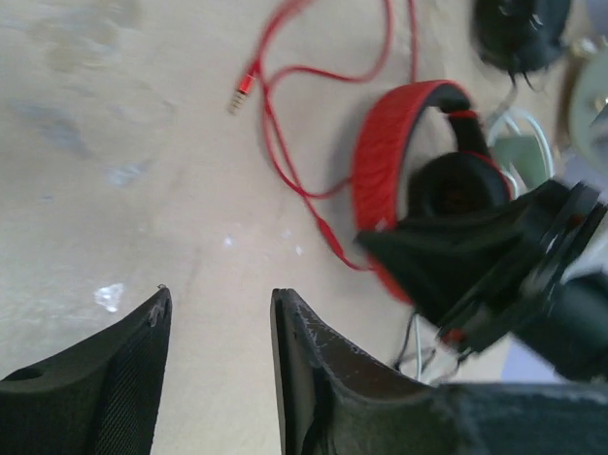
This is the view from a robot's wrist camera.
Input: How far is the red headphones from the end of the gripper fingers, in centimetres?
Output: 30.5 cm
